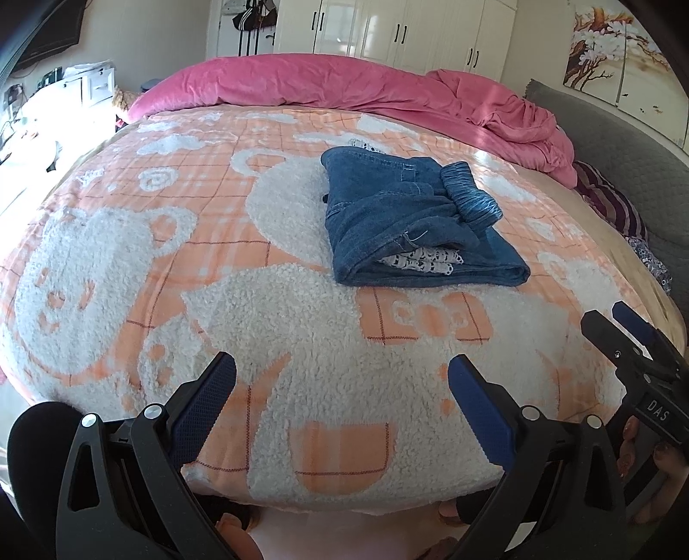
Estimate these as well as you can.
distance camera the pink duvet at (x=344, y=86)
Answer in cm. 66.7 centimeters.
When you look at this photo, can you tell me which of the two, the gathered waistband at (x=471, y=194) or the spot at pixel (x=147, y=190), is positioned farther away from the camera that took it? The spot at pixel (x=147, y=190).
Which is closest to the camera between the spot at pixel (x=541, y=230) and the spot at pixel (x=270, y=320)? The spot at pixel (x=270, y=320).
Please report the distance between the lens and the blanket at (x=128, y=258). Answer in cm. 16.2 centimeters.
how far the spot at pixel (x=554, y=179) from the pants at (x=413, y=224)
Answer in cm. 113.3 centimeters.
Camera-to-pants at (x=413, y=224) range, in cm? 15.3 centimeters.
